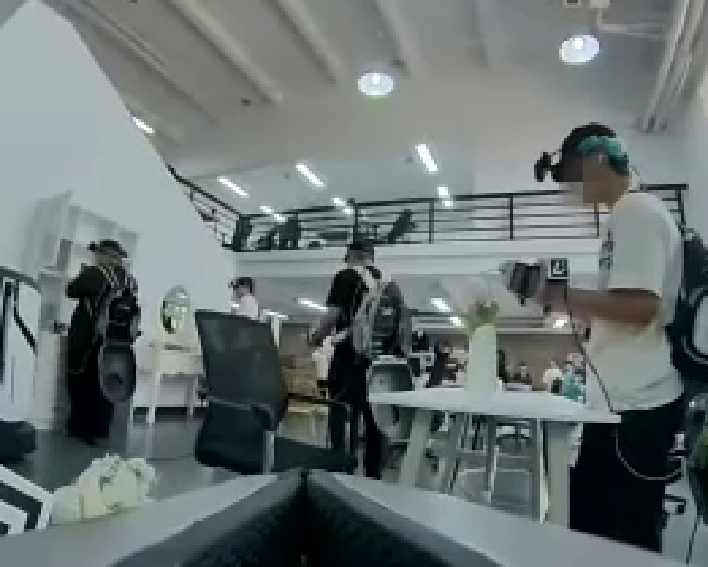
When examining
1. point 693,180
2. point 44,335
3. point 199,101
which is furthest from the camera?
point 199,101

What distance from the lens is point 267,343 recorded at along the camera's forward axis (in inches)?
73.62

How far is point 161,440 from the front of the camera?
292.0 centimetres

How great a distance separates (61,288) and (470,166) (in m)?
5.334

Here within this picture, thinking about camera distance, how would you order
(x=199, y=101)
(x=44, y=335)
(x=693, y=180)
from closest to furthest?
(x=44, y=335)
(x=693, y=180)
(x=199, y=101)

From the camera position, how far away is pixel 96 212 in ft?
10.369

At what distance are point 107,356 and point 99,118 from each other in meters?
2.324

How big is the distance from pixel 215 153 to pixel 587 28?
19.912 ft

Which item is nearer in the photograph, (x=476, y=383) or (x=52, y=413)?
(x=476, y=383)

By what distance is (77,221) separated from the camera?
290.6 centimetres

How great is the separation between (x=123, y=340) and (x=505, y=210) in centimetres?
482.1

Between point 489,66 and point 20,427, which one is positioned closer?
point 20,427

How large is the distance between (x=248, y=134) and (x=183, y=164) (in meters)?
1.406

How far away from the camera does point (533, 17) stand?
14.992ft

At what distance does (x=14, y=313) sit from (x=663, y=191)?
6.675 meters

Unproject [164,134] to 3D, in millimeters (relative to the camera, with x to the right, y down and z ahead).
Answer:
(-3360, -2682, 6614)

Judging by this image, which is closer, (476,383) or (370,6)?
(476,383)

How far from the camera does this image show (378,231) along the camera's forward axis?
629.9cm

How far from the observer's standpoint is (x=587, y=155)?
1.184 m

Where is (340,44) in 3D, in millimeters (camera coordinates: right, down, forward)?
(-155, -3557, 5603)

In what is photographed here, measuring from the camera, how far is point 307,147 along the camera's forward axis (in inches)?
250.22

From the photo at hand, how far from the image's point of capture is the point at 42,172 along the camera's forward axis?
107.17 inches

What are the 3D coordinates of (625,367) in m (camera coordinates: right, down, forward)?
(0.685, 0.211, 0.938)
